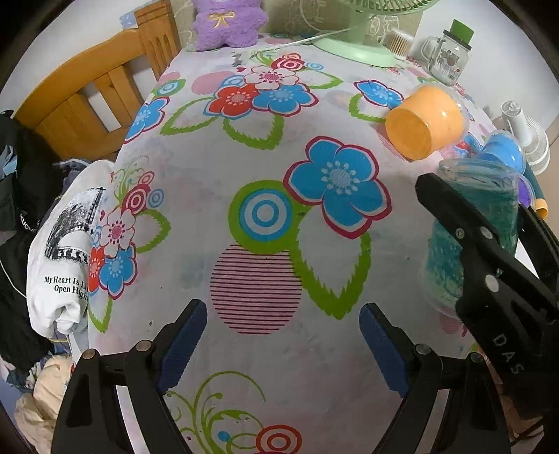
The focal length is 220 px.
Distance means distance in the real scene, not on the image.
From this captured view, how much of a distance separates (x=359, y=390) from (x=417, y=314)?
2.71 inches

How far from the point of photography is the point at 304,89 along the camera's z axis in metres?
0.208

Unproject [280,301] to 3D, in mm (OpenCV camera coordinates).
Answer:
(-1, 36, 131)

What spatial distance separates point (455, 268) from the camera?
0.092 m

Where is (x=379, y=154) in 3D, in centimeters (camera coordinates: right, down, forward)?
(9.2, -8.4, 17.5)

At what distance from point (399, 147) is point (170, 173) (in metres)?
0.215

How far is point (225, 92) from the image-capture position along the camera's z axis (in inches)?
8.03

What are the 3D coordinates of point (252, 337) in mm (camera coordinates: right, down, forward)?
(-18, 58, 123)

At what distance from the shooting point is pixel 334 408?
0.353 feet

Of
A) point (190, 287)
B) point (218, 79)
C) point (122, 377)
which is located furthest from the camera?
point (218, 79)

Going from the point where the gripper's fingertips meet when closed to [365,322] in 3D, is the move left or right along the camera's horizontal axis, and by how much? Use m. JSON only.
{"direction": "right", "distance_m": 0.045}

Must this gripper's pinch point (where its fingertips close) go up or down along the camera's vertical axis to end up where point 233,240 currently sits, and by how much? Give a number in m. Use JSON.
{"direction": "up", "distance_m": 0.037}

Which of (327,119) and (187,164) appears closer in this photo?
(187,164)

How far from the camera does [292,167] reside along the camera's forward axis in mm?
165

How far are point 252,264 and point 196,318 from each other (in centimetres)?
5.4

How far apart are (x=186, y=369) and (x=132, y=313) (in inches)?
2.22

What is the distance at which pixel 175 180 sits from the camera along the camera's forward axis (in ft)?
0.521

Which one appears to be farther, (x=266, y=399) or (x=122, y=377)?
(x=266, y=399)

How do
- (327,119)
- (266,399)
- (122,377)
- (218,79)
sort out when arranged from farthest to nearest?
1. (218,79)
2. (327,119)
3. (266,399)
4. (122,377)

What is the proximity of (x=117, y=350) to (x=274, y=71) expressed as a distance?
1.168 feet

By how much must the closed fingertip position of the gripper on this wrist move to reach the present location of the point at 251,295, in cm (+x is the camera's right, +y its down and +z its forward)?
(-1.9, -0.2, 0.2)

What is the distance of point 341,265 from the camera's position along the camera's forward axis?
0.460 ft

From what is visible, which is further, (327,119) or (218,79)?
(218,79)

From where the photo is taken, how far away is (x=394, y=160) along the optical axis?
174 millimetres

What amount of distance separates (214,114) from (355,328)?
0.234 metres

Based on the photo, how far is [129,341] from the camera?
4.53 inches

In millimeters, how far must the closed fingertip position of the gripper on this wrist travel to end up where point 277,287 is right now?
8
